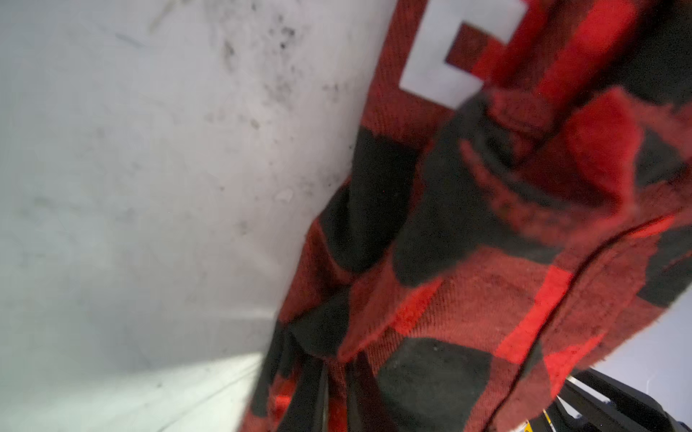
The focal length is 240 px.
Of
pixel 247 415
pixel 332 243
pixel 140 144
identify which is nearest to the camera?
pixel 140 144

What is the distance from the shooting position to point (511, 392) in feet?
0.348

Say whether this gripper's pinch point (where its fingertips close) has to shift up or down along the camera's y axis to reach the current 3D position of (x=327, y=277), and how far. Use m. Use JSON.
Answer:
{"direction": "up", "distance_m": 0.030}

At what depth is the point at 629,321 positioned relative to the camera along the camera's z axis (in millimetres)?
102

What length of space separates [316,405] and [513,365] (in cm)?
8.7

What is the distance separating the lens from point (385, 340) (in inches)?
3.26

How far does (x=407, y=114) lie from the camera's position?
6.3 cm

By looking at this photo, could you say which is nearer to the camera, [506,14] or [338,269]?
[506,14]

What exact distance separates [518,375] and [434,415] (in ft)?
0.128

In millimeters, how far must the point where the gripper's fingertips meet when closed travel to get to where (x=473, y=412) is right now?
69

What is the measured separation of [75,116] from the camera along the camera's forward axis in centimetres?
4.4

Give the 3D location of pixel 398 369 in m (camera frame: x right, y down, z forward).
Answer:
(0.021, 0.054, 0.089)

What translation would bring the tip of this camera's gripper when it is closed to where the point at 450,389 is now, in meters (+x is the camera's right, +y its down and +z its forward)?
(0.046, 0.017, 0.006)

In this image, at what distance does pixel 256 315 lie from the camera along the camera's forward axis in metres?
0.081

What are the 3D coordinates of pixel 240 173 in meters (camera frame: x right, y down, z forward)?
(-0.025, -0.009, 0.061)

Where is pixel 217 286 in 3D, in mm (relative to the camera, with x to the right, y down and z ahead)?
(-36, 20, 70)

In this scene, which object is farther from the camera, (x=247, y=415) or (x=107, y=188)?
(x=247, y=415)

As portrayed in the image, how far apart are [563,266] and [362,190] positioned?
2.90 inches

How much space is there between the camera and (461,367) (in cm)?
9.6

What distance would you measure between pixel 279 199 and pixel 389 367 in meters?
0.069

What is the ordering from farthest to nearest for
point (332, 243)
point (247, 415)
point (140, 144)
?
point (247, 415) > point (332, 243) > point (140, 144)

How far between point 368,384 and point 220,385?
55mm

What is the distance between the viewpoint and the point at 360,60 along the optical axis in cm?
6.2

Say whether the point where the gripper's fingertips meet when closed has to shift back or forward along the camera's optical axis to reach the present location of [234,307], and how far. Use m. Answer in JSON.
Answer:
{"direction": "back", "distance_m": 0.018}

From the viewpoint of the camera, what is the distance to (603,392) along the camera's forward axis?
0.178m

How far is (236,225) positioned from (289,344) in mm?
45
